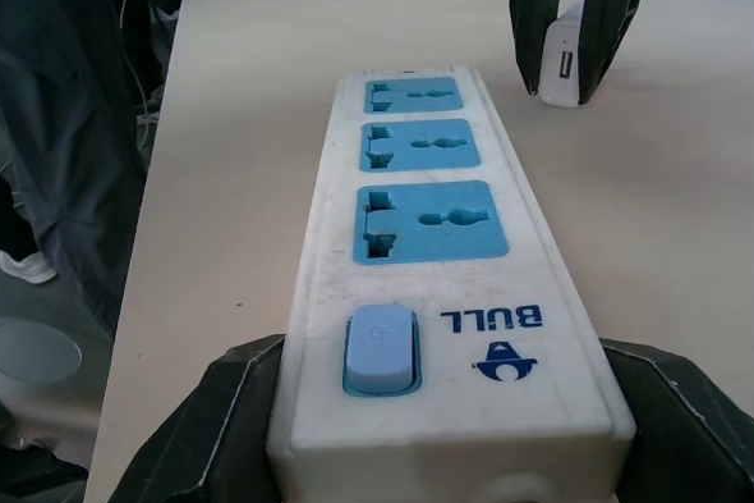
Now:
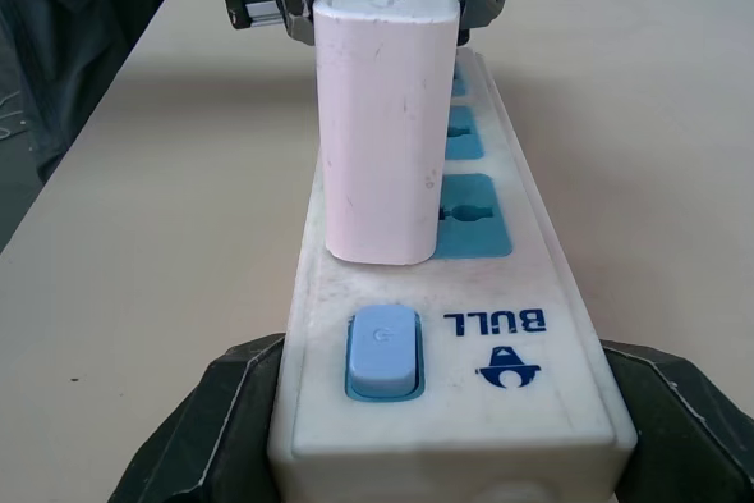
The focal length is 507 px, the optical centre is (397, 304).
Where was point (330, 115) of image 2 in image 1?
moved
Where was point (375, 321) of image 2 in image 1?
moved
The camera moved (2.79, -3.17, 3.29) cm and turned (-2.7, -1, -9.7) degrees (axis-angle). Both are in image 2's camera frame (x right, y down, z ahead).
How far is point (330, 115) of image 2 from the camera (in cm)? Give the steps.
Match in image 1: it moved, so can't triangulate
Depth by eye ≈ 8.5 cm
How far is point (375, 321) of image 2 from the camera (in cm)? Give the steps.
Match in image 1: it moved, so can't triangulate
Depth by eye ≈ 8.6 cm
